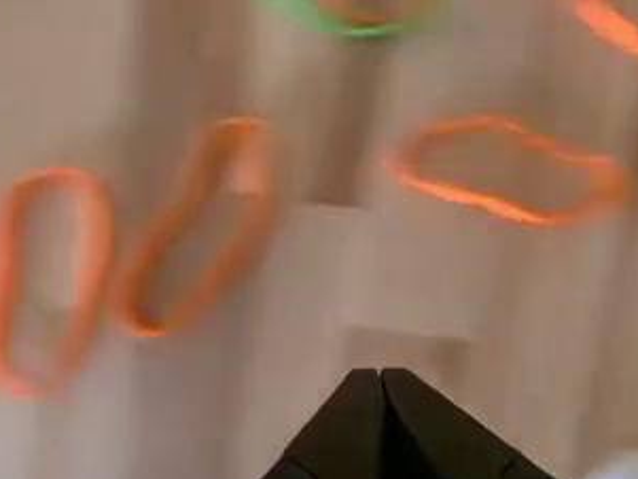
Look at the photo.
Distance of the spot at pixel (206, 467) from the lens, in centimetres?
23.5 centimetres.
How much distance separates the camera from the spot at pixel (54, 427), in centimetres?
23.0 centimetres.
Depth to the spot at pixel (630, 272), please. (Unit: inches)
9.5 inches.
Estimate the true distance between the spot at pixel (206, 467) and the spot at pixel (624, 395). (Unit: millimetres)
152 millimetres.
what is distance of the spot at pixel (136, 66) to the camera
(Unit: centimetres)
22.6 centimetres.
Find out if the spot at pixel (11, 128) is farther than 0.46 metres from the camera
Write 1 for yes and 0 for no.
0
